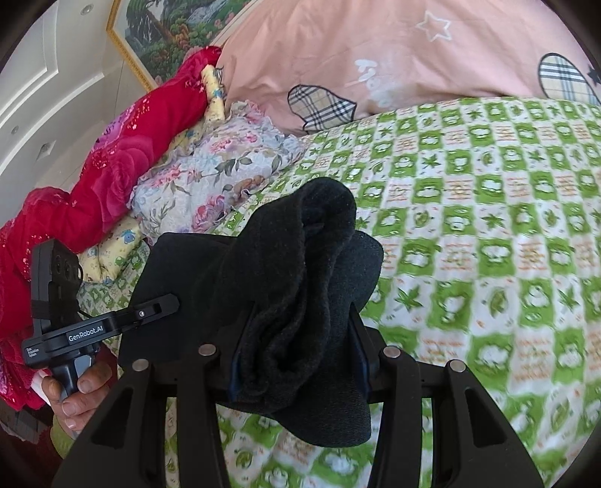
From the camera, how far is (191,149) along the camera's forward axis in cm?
50.2

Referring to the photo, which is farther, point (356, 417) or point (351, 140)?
point (351, 140)

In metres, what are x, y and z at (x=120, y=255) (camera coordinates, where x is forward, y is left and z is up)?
(0.421, 0.414, -0.019)

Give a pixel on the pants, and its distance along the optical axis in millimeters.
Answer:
[300, 270], 98 millimeters

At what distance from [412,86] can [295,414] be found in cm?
46.3

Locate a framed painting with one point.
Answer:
(169,33)

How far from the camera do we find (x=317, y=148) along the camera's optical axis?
45.0 centimetres

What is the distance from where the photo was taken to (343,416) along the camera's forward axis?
0.081m

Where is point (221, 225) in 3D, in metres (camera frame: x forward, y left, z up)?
(0.468, 0.160, 0.045)

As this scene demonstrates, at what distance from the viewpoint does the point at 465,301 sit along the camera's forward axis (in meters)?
0.148

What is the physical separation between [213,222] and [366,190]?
334 millimetres

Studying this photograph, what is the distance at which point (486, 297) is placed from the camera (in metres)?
0.137

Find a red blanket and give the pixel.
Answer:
[112, 158]

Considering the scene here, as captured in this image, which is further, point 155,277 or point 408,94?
point 408,94

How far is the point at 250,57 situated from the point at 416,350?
2.008 ft

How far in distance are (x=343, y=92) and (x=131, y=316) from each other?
48.7cm

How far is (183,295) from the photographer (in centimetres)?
18.2

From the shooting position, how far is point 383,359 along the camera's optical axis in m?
0.072

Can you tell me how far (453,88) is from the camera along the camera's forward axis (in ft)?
0.828

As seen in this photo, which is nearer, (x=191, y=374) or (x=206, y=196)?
(x=191, y=374)
